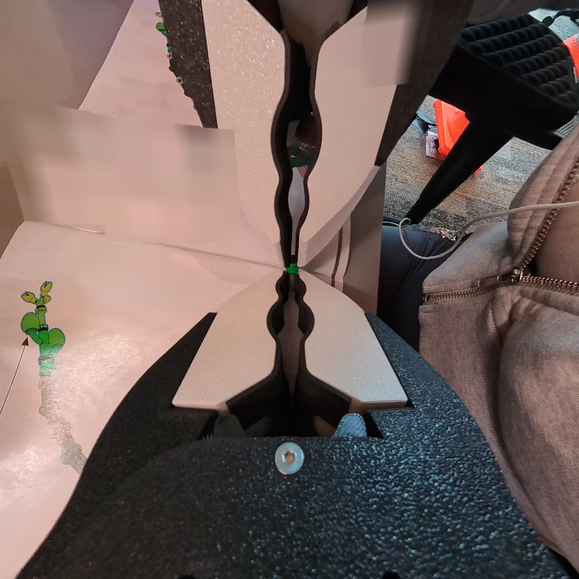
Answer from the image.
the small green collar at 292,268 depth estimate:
5 in
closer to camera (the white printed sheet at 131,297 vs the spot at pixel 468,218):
The white printed sheet at 131,297
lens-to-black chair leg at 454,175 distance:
14 in
